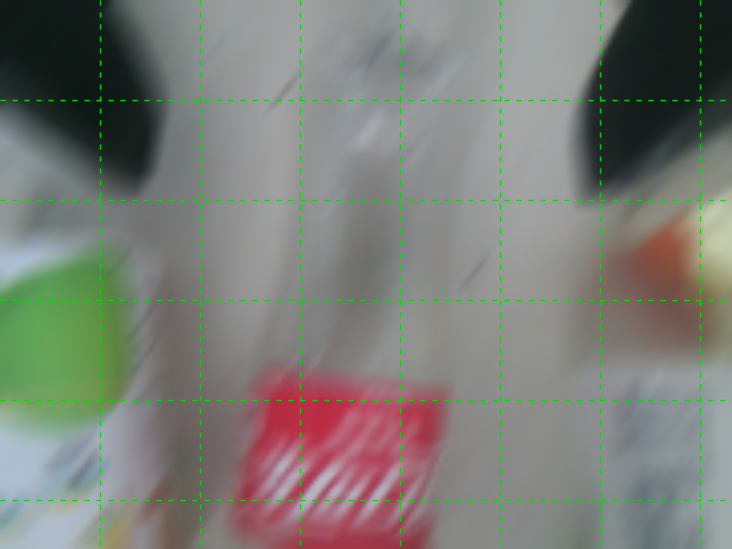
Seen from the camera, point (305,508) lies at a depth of fifteen centimetres.
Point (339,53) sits twenty-three centimetres from the camera.
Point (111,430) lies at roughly fifteen centimetres from the camera.
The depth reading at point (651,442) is seventeen centimetres.
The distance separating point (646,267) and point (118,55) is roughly twenty-one centimetres.
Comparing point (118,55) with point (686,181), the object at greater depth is point (686,181).
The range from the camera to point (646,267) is twenty-four centimetres.
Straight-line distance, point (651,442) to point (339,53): eighteen centimetres.
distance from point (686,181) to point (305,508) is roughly sixteen centimetres
